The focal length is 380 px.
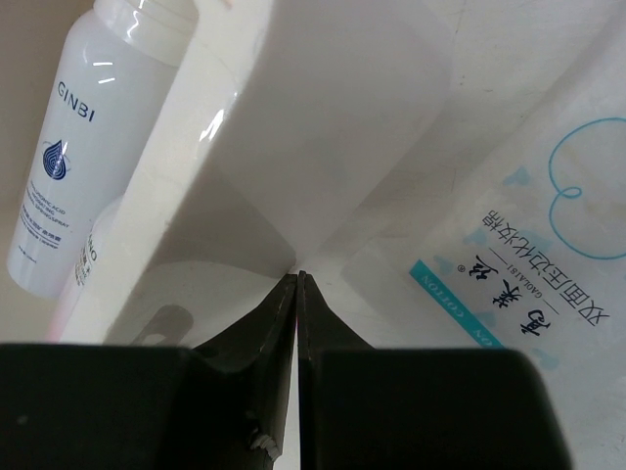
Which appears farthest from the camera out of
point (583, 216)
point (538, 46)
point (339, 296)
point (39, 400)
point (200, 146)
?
point (339, 296)

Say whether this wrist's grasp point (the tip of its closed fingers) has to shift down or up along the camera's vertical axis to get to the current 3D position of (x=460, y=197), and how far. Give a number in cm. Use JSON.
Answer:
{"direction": "up", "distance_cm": 3.3}

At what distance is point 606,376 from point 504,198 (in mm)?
66

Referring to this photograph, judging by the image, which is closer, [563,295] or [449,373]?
[449,373]

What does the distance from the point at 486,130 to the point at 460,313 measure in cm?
8.3

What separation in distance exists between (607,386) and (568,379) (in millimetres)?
11

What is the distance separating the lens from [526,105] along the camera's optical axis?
159mm

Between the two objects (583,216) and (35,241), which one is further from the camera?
(35,241)

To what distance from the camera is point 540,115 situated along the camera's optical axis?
0.128 m

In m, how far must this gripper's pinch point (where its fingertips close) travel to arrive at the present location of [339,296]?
0.078

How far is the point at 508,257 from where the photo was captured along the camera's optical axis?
0.134 metres

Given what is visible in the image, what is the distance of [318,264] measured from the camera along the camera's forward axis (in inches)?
9.05

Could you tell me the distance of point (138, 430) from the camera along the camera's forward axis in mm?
29

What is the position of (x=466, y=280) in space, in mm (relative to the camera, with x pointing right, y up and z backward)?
(58, -15, -144)

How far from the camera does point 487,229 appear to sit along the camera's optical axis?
13.8 cm

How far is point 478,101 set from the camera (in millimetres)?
170

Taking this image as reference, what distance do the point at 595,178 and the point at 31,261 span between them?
218 millimetres

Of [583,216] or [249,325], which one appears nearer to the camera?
[249,325]

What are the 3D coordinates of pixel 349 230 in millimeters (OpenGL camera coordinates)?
(20, 6, -215)

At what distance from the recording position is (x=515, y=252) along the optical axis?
132 millimetres

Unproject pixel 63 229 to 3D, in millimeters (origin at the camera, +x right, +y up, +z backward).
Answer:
(-106, 5, -160)

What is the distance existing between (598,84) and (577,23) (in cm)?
5.0

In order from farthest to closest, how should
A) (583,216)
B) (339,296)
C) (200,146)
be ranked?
(339,296), (583,216), (200,146)

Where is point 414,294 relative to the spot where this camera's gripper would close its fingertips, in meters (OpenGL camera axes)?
(0.050, -0.007, -0.017)

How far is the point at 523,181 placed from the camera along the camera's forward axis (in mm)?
129

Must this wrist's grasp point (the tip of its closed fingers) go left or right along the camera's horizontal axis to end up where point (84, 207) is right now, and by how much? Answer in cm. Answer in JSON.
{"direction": "left", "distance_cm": 8.8}
